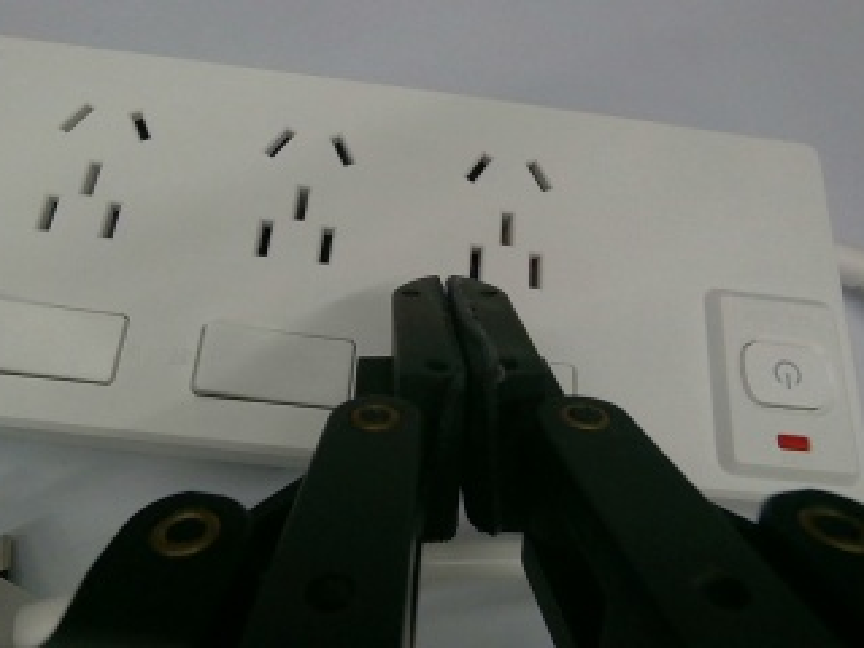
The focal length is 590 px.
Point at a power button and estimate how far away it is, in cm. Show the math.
Pixel: (789, 384)
Endpoints: (784, 405), (789, 343)
Apparent size = √((789 - 784)² + (405 - 343)²) = 62 px
Real size ≈ 1.3 cm
Distance = focal length · real size / apparent size = 590 · 1.3 / 62 = 12.4 cm
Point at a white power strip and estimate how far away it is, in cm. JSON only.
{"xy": [136, 228], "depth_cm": 11.9}
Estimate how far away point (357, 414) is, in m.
0.07
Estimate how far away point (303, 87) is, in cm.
13.3
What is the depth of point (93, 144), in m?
0.12
